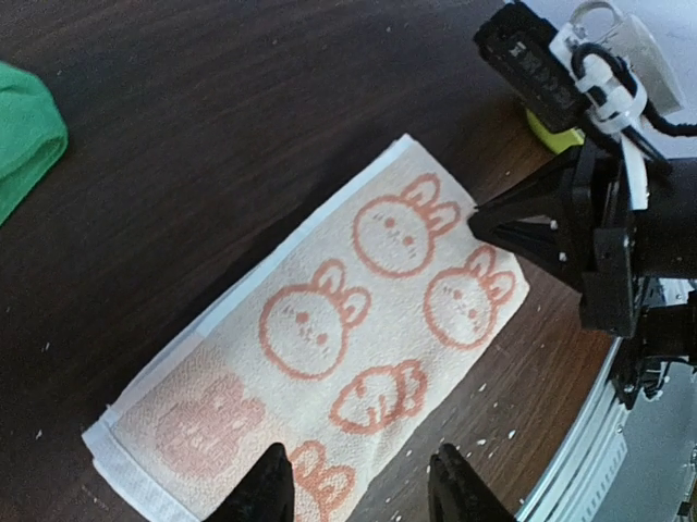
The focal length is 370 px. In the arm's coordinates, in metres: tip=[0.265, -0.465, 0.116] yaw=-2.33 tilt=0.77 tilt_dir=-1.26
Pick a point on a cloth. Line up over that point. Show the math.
Cloth: at (325, 356)
Spot straight below the gripper: (285, 414)
Gap right in the image ~ 0.020 m
Gap up in the image ~ 0.030 m
Image right, in the arm's axes = (cos(yaw), sin(yaw)) = (cos(-2.33), sin(-2.33)) = (-0.688, -0.725)
Image up, in the arm's axes = (-sin(yaw), cos(yaw)) = (0.725, -0.688)
Move = gap right * image right + gap up * image up = 0.020 * (-0.688, -0.725) + 0.030 * (0.725, -0.688) = (0.008, -0.035) m
New position = tip + move = (0.265, -0.465) + (0.008, -0.035) = (0.273, -0.500) m
Length of the move = sqrt(0.008**2 + (-0.035)**2) = 0.036 m
Lined up before moving (within 0.02 m)? 0.036 >= 0.02, so no
